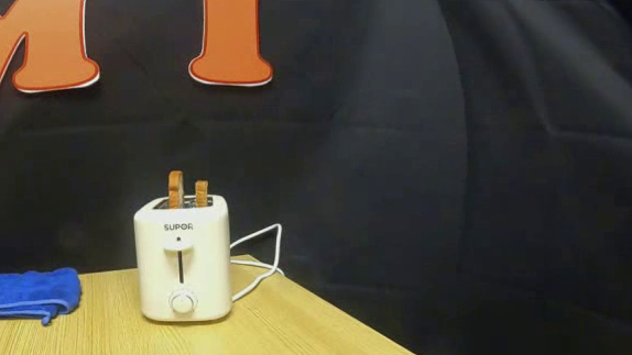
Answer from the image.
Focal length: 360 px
**Which sits closer to the camera, point (x=315, y=71) or point (x=197, y=80), in this frame? Return JSON.**
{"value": "point (x=197, y=80)"}

**Give me the depth of point (x=429, y=168). Give it in centimetres. Return JSON.**
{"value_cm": 68.9}

**Which of these is closer to the viewer: point (x=72, y=206) or point (x=457, y=307)? Return JSON.**
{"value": "point (x=72, y=206)"}

